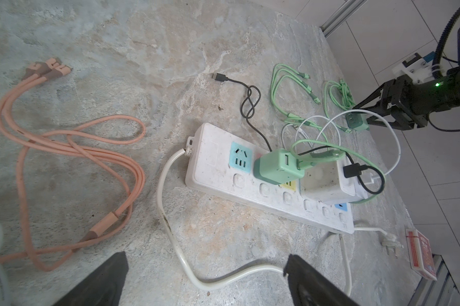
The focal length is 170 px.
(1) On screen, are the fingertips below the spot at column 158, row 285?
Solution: No.
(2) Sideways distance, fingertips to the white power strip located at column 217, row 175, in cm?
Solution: 1.5cm right.
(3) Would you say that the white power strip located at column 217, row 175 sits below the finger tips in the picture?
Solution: No.
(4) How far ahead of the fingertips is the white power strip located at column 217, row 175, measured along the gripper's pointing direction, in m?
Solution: 0.116m.
